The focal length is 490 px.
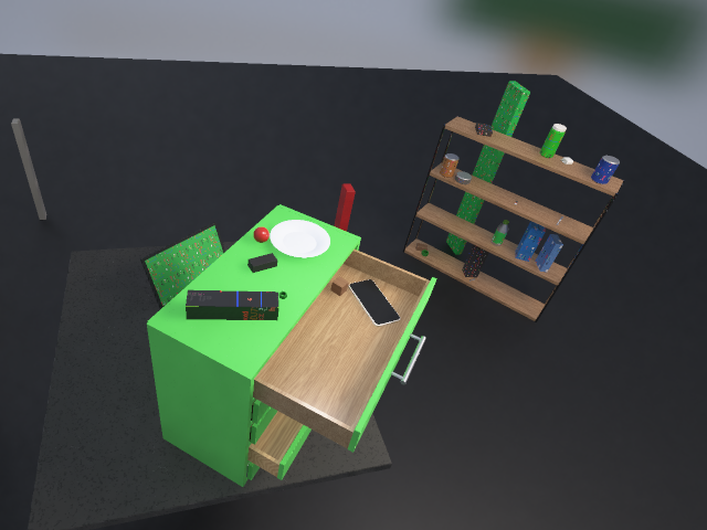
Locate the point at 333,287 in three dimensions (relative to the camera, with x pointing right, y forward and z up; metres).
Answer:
(-0.055, 1.225, -0.058)

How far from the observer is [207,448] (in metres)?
1.142

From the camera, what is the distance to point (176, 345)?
3.072ft

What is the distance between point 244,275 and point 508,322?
6.526 feet

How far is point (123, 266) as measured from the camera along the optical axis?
1655 mm

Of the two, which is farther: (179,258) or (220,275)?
(179,258)

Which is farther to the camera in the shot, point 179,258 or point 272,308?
point 179,258

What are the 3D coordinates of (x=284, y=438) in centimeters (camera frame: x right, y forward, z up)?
(-17.3, 118.4, -42.9)

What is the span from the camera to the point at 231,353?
926 millimetres

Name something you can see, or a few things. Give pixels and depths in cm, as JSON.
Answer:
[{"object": "plate", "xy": [299, 239], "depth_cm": 122.9}, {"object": "box", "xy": [232, 305], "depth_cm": 96.7}, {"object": "phone", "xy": [373, 303], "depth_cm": 121.8}]

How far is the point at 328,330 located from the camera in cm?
113.1

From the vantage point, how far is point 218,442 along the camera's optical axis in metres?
1.096

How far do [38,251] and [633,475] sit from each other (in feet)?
9.977

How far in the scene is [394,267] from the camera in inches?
49.67

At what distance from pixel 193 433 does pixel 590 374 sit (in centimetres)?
212.4

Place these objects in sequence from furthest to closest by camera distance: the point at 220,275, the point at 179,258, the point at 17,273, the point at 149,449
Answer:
the point at 17,273 → the point at 179,258 → the point at 149,449 → the point at 220,275

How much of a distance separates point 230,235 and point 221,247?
121.0cm

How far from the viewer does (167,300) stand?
60.61 inches
